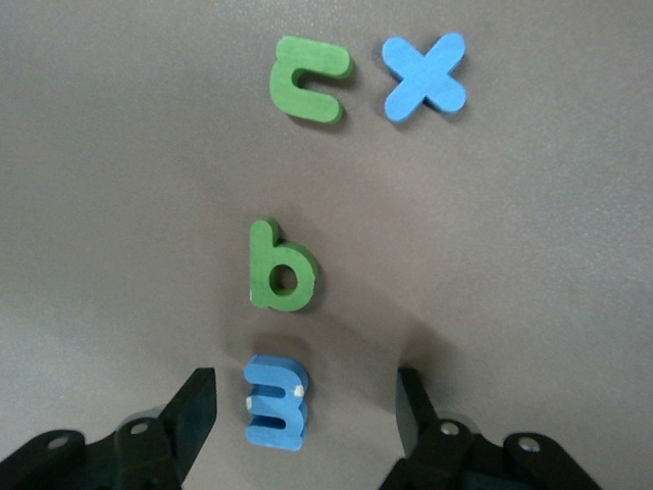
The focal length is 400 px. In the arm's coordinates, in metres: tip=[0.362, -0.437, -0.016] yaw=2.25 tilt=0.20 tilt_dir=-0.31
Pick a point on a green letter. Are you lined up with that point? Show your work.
Green letter: pixel (268, 254)
Where the gripper would land: (304, 398)
Gap right in the image ~ -0.008 m
Gap up in the image ~ 0.065 m
Image right, in the arm's axes = (cos(yaw), sin(yaw)) = (cos(2.25), sin(2.25)) = (-0.628, 0.778)
Image up, in the arm's axes = (-sin(yaw), cos(yaw)) = (-0.778, -0.628)
Move = gap right * image right + gap up * image up = -0.008 * (-0.628, 0.778) + 0.065 * (-0.778, -0.628) = (-0.046, -0.047) m
Goal = tip + move = (0.362, -0.437) + (-0.046, -0.047) = (0.316, -0.484) m
Distance to move = sqrt((-0.046)**2 + (-0.047)**2) = 0.066 m
Lined up (within 0.02 m)? 0.066 >= 0.02, so no
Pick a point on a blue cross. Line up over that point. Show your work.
Blue cross: pixel (424, 77)
Where the gripper would land: (304, 398)
Gap right in the image ~ 0.044 m
Gap up in the image ~ 0.120 m
Image right, in the arm's axes = (cos(yaw), sin(yaw)) = (cos(2.25), sin(2.25)) = (-0.628, 0.778)
Image up, in the arm's axes = (-sin(yaw), cos(yaw)) = (-0.778, -0.628)
Move = gap right * image right + gap up * image up = 0.044 * (-0.628, 0.778) + 0.120 * (-0.778, -0.628) = (-0.121, -0.041) m
Goal = tip + move = (0.362, -0.437) + (-0.121, -0.041) = (0.241, -0.478) m
Distance to move = sqrt((-0.121)**2 + (-0.041)**2) = 0.128 m
Lined up before the move (within 0.02 m)? 0.128 >= 0.02, so no
